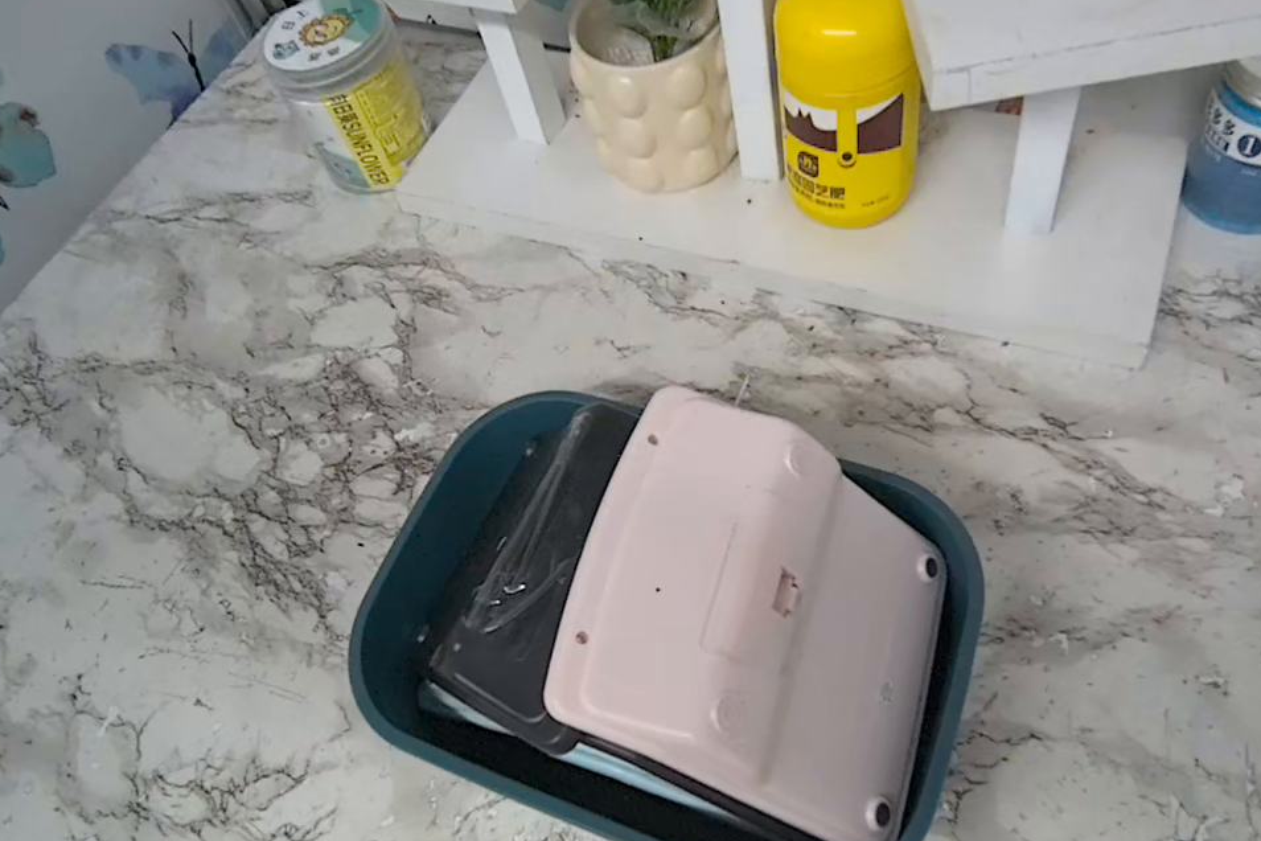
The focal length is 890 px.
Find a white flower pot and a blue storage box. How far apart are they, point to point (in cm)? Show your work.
White flower pot: pixel (658, 111), depth ≈ 49.4 cm
Blue storage box: pixel (385, 640), depth ≈ 37.8 cm
Gap across the image ≈ 28.0 cm
Depth gap = 49.4 − 37.8 = 11.6 cm
Straight-line distance = √(gap across the image² + depth gap²) = √(28.0² + 11.6²) = 30.3 cm
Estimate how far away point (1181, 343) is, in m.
0.458
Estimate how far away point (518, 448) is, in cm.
42.9
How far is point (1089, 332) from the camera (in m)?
0.451
